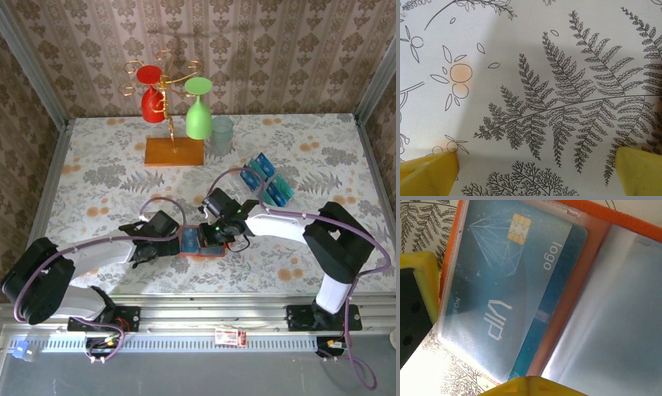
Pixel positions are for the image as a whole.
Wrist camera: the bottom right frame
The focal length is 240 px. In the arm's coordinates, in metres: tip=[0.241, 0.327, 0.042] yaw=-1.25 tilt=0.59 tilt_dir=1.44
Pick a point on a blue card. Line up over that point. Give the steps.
Blue card: at (505, 293)
Going straight down, the gripper lands at: (548, 368)
Gap right in the picture ≈ -0.019 m
Gap up in the picture ≈ 0.035 m
Picture right, in the arm's axes = (cos(yaw), sin(yaw)) = (cos(-1.25), sin(-1.25)) = (0.315, -0.949)
Picture up, in the arm's axes = (-sin(yaw), cos(yaw)) = (0.949, 0.315)
Move = gap right × picture right + gap up × picture up = -0.019 × (0.315, -0.949) + 0.035 × (0.949, 0.315) = (0.027, 0.029) m
New position = tip + move = (0.241, 0.327) + (0.027, 0.029) = (0.268, 0.356) m
Distance to move = √(0.027² + 0.029²) = 0.040 m
Already lined up (within 0.02 m)? 0.040 ≥ 0.02, so no
